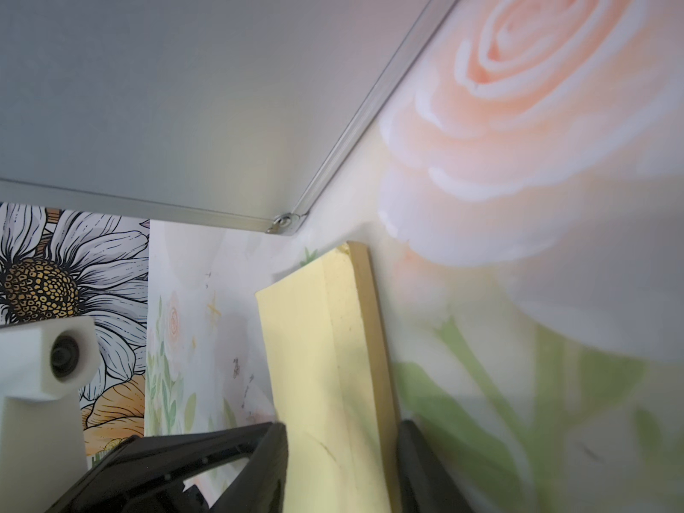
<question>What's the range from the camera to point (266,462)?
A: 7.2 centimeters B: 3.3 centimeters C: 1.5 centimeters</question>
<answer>A</answer>
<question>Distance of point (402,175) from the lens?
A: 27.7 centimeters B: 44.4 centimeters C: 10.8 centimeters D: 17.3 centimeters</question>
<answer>C</answer>
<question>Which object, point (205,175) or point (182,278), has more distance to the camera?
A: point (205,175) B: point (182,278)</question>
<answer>B</answer>
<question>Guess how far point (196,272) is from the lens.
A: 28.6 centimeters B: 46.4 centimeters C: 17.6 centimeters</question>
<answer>A</answer>
